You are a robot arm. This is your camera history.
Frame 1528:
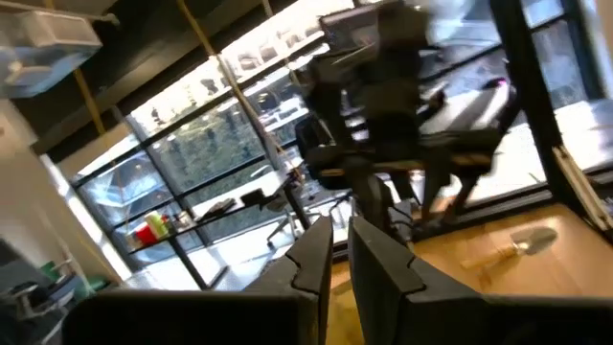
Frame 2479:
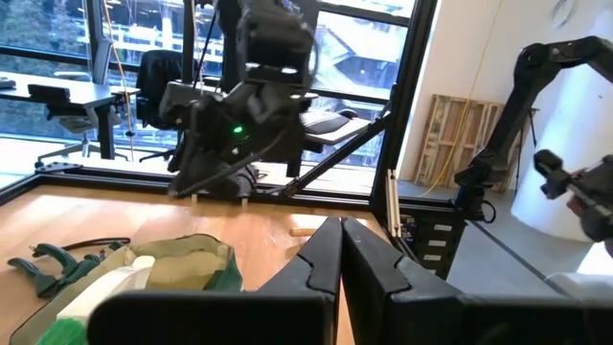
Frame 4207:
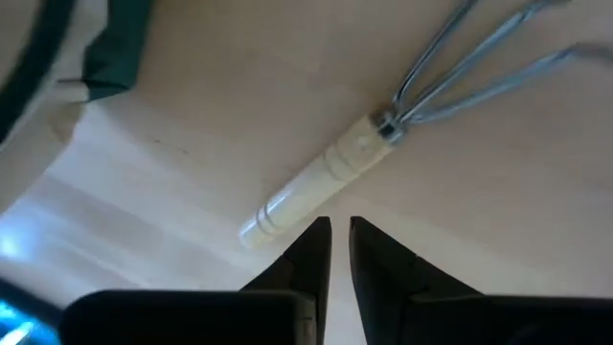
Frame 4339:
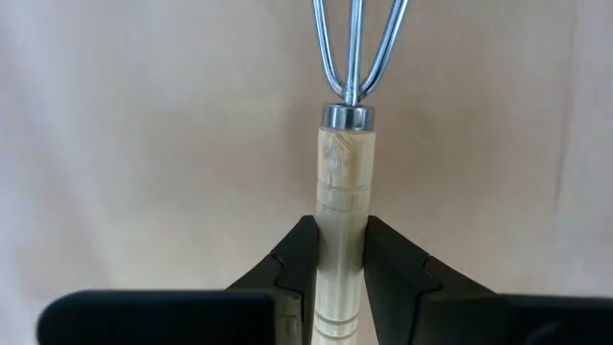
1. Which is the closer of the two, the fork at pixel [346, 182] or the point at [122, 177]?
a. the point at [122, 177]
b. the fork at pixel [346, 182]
b
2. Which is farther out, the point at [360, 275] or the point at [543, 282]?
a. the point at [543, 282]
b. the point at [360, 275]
a
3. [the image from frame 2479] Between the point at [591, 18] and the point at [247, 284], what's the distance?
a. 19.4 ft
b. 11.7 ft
b
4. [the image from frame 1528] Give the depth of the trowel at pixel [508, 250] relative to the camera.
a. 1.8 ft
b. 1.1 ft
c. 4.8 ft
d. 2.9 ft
a
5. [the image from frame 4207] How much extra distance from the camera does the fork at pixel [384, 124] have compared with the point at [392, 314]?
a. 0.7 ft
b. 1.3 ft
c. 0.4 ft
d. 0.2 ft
d
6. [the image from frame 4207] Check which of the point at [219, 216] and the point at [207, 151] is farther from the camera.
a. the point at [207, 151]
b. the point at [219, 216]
b
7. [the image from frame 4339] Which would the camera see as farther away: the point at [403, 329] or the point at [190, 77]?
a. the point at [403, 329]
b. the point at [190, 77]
b
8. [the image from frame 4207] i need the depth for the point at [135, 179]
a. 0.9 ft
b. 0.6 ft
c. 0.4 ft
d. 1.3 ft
b
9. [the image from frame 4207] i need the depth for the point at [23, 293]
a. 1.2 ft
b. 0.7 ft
a
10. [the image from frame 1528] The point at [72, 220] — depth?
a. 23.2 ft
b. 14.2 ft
b
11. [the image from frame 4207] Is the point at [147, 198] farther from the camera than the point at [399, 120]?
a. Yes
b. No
a
